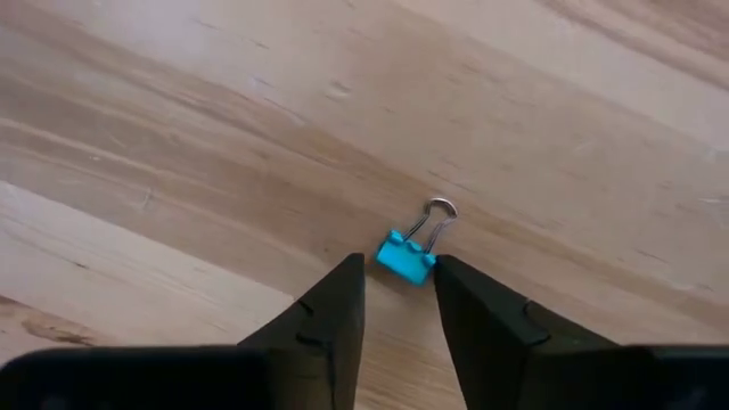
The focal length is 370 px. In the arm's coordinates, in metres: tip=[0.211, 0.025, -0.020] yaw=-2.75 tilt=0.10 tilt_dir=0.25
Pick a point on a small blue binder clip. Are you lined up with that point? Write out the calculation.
Small blue binder clip: at (406, 256)
Going straight down, the gripper lands at: (407, 268)
Error right in the image ≈ 0.000 m
Error up in the image ≈ 0.007 m
Image right, in the arm's axes = (cos(yaw), sin(yaw)) = (cos(-2.75), sin(-2.75)) = (-0.924, -0.382)
Image up, in the arm's axes = (-sin(yaw), cos(yaw)) = (0.382, -0.924)
Move = error right × image right + error up × image up = 0.000 × (-0.924, -0.382) + 0.007 × (0.382, -0.924) = (0.003, -0.006) m
Goal = tip + move = (0.211, 0.025) + (0.003, -0.006) = (0.214, 0.019) m
Distance to move = √(0.003² + (-0.006)²) = 0.007 m
Lined up (within 0.02 m)? 0.007 < 0.02, so yes
